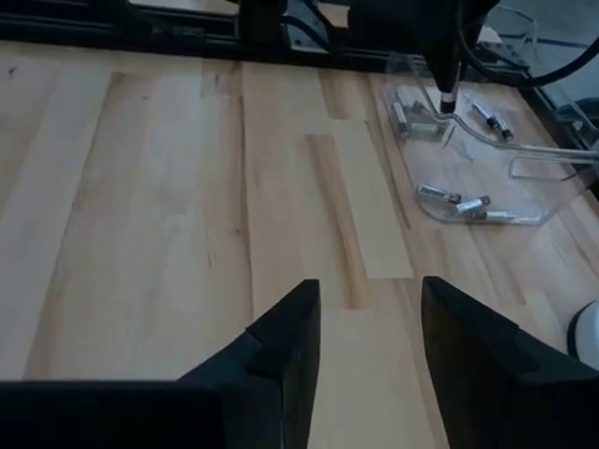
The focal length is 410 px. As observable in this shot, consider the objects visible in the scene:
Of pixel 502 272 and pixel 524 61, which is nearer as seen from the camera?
pixel 502 272

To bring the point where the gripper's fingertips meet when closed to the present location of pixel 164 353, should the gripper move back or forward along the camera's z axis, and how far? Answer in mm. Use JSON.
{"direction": "forward", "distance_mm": 161}

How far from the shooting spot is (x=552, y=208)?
0.41m

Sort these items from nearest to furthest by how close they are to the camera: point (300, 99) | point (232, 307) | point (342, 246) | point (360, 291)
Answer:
point (232, 307) < point (360, 291) < point (342, 246) < point (300, 99)

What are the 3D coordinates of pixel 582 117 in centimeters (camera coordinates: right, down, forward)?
(34.8, -13.2, 47.7)

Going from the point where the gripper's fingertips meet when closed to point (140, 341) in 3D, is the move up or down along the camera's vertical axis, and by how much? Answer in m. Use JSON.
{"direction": "down", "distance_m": 0.058}

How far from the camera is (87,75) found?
0.43 metres

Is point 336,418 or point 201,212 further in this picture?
point 201,212

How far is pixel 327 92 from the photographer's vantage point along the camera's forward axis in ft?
1.57

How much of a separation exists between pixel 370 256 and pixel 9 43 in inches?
17.28

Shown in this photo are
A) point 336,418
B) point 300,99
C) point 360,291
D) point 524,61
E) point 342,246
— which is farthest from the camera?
point 524,61

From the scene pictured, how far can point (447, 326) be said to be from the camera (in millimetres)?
81

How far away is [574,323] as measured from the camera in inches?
12.75

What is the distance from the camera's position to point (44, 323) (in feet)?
0.89

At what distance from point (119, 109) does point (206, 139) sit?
0.304 ft

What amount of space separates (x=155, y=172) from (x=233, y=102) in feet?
0.42

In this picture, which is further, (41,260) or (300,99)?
(300,99)

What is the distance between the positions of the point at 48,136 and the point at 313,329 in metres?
0.38

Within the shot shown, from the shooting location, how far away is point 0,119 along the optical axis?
14.83 inches

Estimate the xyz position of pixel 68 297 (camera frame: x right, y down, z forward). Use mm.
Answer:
(-156, 49, 284)

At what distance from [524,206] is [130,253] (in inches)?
14.76

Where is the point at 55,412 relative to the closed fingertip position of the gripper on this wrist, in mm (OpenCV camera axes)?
(-40, -2, -70)

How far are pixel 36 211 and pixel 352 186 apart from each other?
26.2cm

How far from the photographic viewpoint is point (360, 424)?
0.842 feet

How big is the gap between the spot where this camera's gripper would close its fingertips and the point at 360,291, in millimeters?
215

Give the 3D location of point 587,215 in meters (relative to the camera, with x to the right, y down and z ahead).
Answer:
(0.308, -0.010, 0.415)

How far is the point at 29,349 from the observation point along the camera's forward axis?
0.26 meters
